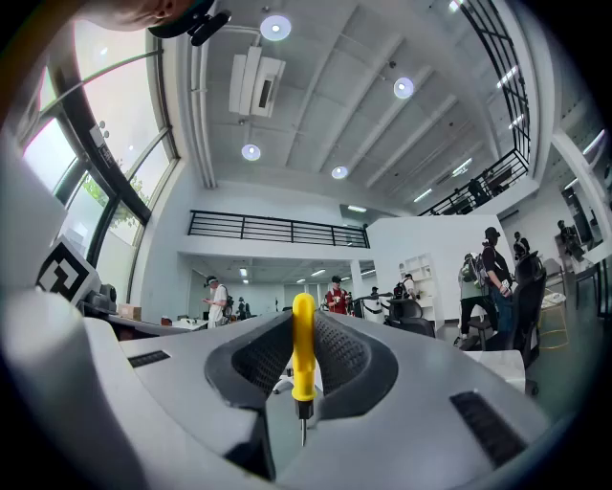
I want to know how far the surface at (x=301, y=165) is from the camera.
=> 542.7 cm.
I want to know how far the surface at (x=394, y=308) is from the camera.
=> 92.9 cm.
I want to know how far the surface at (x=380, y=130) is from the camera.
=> 393.8 cm.
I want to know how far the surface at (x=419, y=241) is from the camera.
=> 343.9 cm.
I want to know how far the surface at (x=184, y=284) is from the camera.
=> 343.5 cm.
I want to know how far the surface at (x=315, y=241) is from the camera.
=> 477.9 cm.
